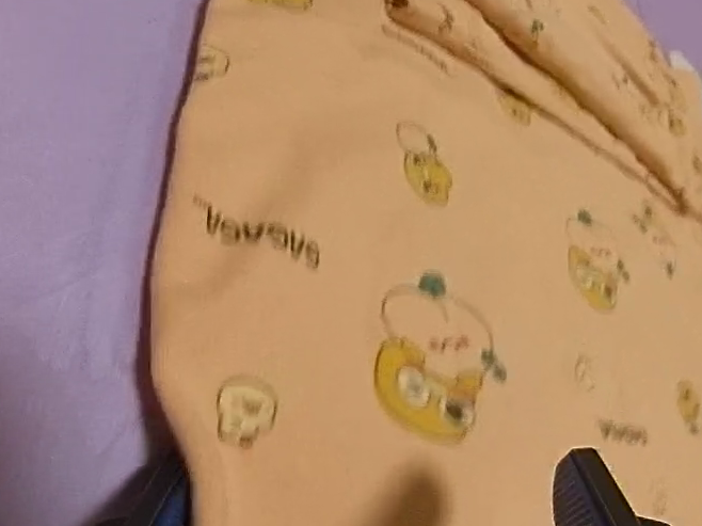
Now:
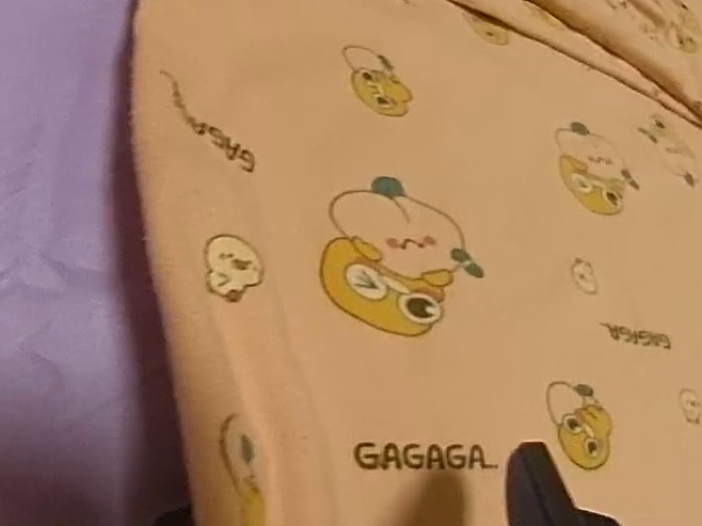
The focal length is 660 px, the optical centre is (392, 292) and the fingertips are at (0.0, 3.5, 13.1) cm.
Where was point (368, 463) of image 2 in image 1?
out of view
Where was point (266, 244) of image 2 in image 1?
[326, 352]
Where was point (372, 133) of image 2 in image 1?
[420, 223]
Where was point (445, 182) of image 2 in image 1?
[478, 277]
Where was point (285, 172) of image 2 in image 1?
[345, 267]
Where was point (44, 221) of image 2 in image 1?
[114, 311]
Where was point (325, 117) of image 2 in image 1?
[381, 205]
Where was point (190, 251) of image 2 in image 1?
[263, 356]
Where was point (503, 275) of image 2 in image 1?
[521, 376]
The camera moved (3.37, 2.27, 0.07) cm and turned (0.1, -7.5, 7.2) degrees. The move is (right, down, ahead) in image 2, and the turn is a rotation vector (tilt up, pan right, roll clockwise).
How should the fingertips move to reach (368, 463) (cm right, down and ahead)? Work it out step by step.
Same point in image 1: out of view, so can't triangulate
Depth by eye ~ 13.0 cm
Right of the camera = (x - centre x) * depth / focal length = (368 - 392) * 13.0 / 660 = -0.5 cm
Down from the camera = (y - centre y) * depth / focal length = (463 - 292) * 13.0 / 660 = 3.4 cm
Offset = (right, down, depth) - fingertips = (-0.5, 3.4, 13.0) - (0.0, 3.5, 13.1) = (-0.5, -0.1, -0.1) cm
If I closed now, would that point be between the fingertips? yes
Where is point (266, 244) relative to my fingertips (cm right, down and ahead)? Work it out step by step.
Same point in image 1: (326, 352)
Lens distortion: small
Corrected for the turn = (326, 352) rotated by (-0.1, 7.5, -7.2) degrees = (420, 355)
Parallax in x = 420 - 266 = 154 px
Pixels from centre = 420 - 392 = 28 px
Depth = (focal length * move right - pixels from centre * move ahead) / parallax = (660 * 3.37 - 28 * 0.07) / 154 = (2224.2 - 1.96) / 154 = 2222.24 / 154 = 14.4 cm
Right of the camera = (x - centre x) * depth / focal length = (266 - 392) * 14.4 / 660 = -2.7 cm
Down from the camera = (y - centre y) * depth / focal length = (244 - 292) * 14.4 / 660 = -1.0 cm
Offset = (right, down, depth) - fingertips = (-2.7, -1.0, 14.4) - (0.0, 3.5, 13.1) = (-2.7, -4.5, 1.3) cm
If I closed now, would that point be between the fingertips? no
